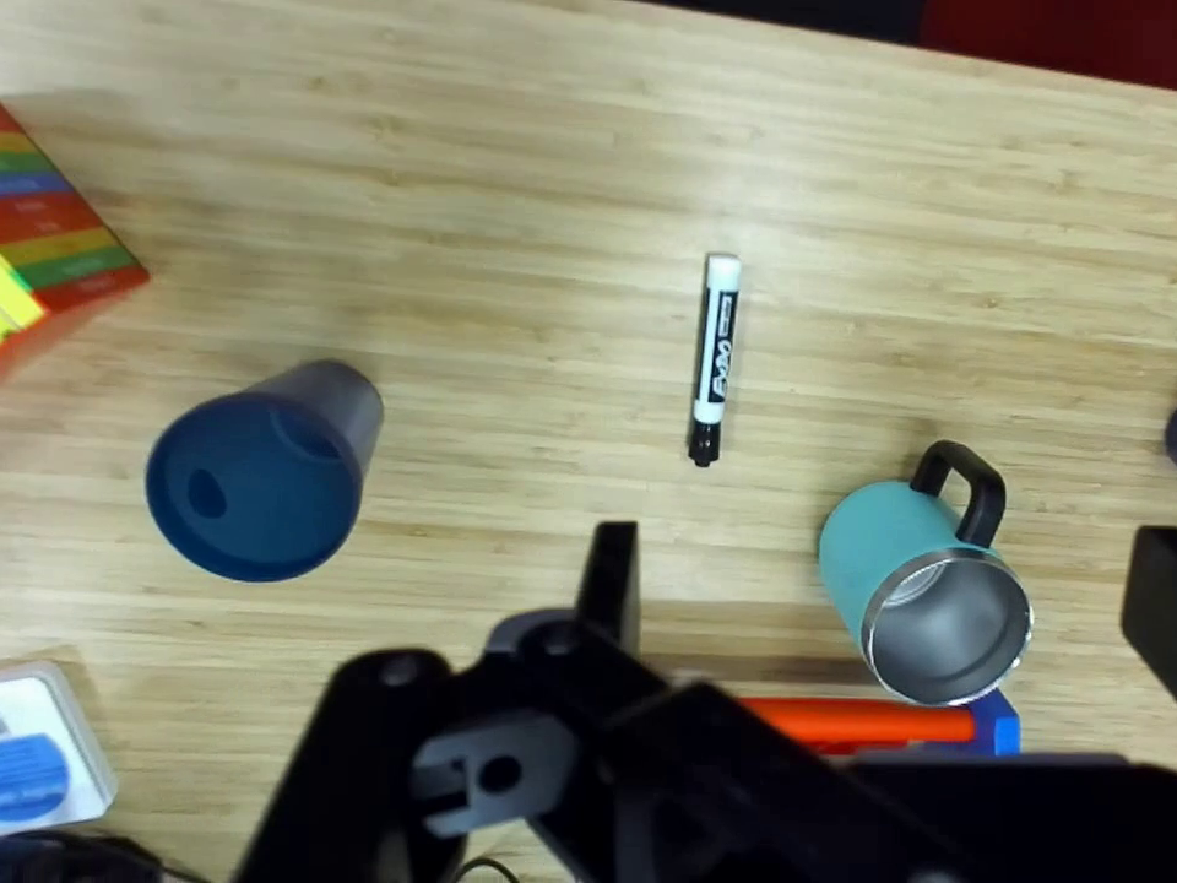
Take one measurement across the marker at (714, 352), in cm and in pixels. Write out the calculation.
Real size ~ 12.3 cm
Opposite edges: (704, 466), (724, 255)
Size in pixels = sqrt((724 - 704)**2 + (466 - 255)**2) = 212 px
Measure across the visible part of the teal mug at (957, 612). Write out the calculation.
Real size ~ 13.1 cm
Opposite edges: (884, 482), (998, 684)
Size in pixels = sqrt((998 - 884)**2 + (684 - 482)**2) = 232 px
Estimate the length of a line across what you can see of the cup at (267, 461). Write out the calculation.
Real size ~ 8.3 cm
Opposite edges: (240, 391), (310, 569)
Size in pixels = sqrt((310 - 240)**2 + (569 - 391)**2) = 191 px
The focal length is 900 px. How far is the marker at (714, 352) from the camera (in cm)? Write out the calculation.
Distance = focal length * real size / size in pixels = 900 * 12.3 / 212 = 52.2 cm
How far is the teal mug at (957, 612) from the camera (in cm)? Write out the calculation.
Distance = focal length * real size / size in pixels = 900 * 13.1 / 232 = 50.8 cm
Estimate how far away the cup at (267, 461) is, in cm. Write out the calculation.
Distance = focal length * real size / size in pixels = 900 * 8.3 / 191 = 39.1 cm
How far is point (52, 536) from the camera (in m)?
0.501
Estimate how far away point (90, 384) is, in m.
0.476
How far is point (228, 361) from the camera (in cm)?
48.3
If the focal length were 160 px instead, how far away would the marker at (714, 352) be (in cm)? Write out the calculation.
Distance = focal length * real size / size in pixels = 160 * 12.3 / 212 = 9.3 cm
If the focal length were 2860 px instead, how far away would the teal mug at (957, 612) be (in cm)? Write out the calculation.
Distance = focal length * real size / size in pixels = 2860 * 13.1 / 232 = 161.5 cm
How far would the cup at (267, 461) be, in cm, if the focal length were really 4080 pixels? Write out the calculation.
Distance = focal length * real size / size in pixels = 4080 * 8.3 / 191 = 177.3 cm
